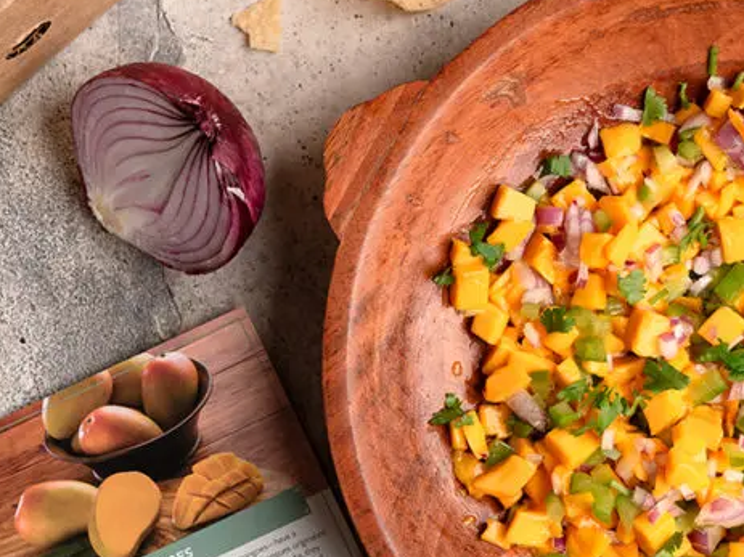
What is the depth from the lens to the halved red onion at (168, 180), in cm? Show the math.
Edge pixels: (171, 65), (171, 268)
Actual size parallel to the image plane ~ 7.7 cm
Size in the image = 268 - 65 = 203 px
Focal length ~ 3050 px
Depth = focal length * actual size / size in the image = 3050 * 7.7 / 203 = 115.7 cm
